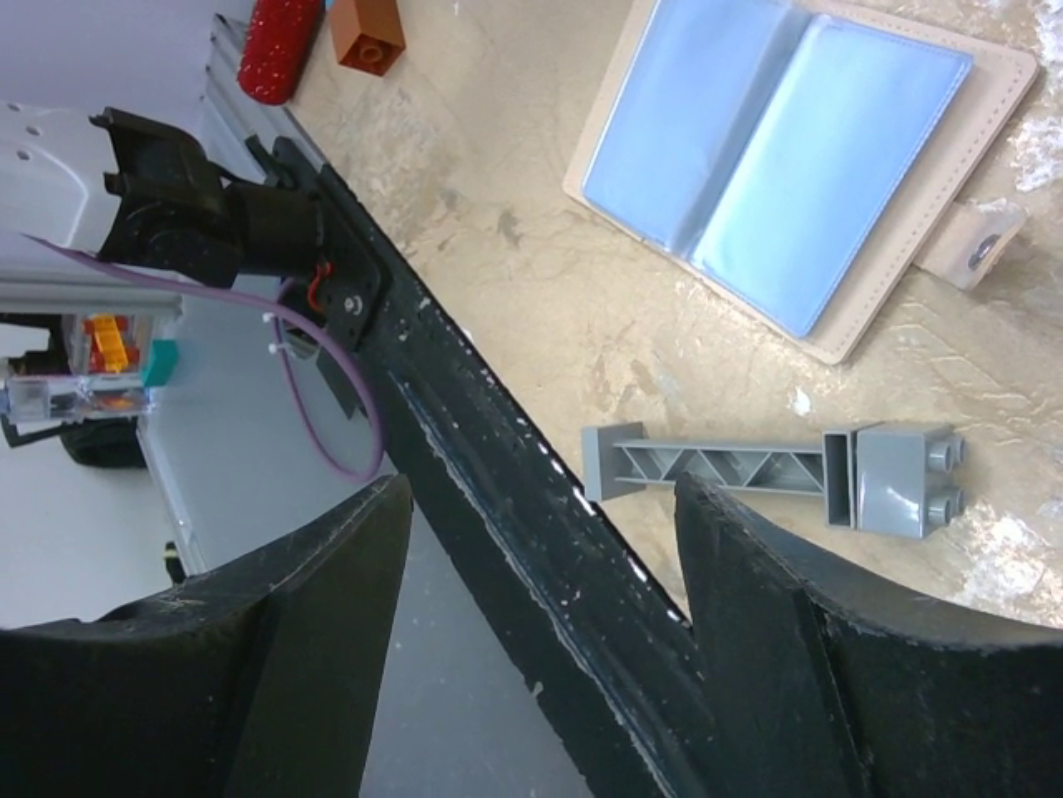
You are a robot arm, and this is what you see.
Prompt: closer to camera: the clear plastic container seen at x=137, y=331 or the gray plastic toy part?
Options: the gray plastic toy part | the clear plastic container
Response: the gray plastic toy part

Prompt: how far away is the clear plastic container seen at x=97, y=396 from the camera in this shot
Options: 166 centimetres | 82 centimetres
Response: 82 centimetres

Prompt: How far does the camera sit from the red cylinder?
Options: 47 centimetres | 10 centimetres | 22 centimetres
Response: 47 centimetres

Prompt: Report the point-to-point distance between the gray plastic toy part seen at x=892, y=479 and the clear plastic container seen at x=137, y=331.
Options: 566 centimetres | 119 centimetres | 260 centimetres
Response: 119 centimetres

